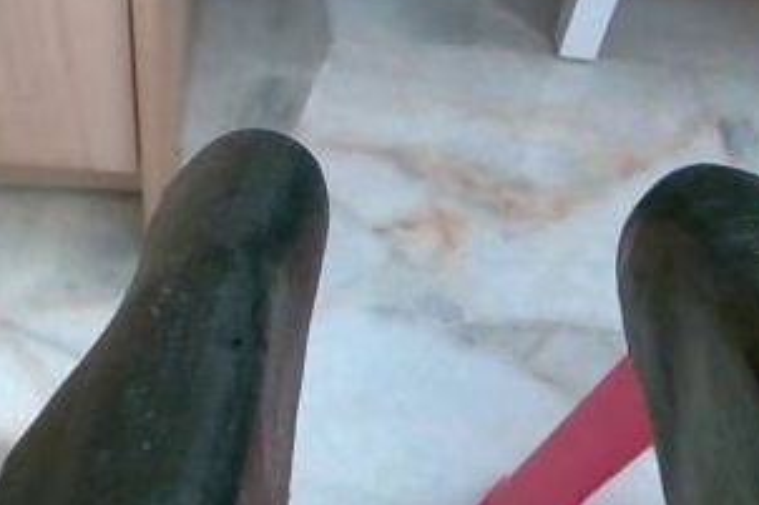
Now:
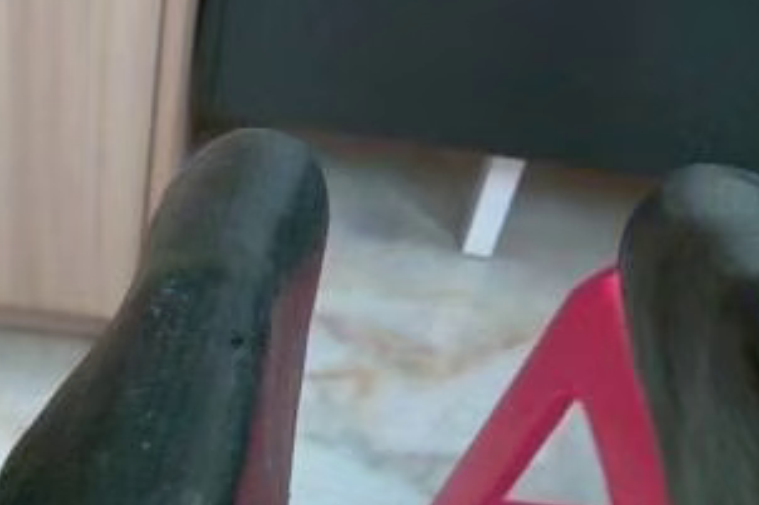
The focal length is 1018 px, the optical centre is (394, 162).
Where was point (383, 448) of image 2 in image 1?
[477, 317]
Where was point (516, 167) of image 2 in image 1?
out of view
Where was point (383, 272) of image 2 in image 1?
[459, 86]
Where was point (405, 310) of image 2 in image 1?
[492, 134]
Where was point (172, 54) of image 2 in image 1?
out of view
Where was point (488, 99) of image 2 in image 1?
out of view
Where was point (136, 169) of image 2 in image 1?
out of view
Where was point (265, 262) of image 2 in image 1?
on the gripper
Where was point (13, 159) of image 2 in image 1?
out of view
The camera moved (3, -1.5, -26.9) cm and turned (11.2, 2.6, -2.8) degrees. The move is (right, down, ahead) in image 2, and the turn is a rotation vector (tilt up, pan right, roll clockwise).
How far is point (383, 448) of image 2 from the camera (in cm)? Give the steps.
In image 1: (477, 317)
Lens distortion: small
With the camera's turn undone = (477, 317) rotated by (-11.2, -2.6, 2.8) degrees = (420, 532)
Disparity in y = 532 − 448 = 84 px
Pixels from centre = 532 − 162 = 370 px
Depth = (focal length × move down − pixels from centre × move ahead) / disparity = (1018 × (-1.5) − 370 × (-26.9)) / 84 = (-1527 − (-9953)) / 84 = 8426 / 84 = 100.3 cm
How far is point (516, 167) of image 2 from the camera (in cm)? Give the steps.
In image 1: out of view, so can't triangulate
Estimated depth ≈ 118.0 cm
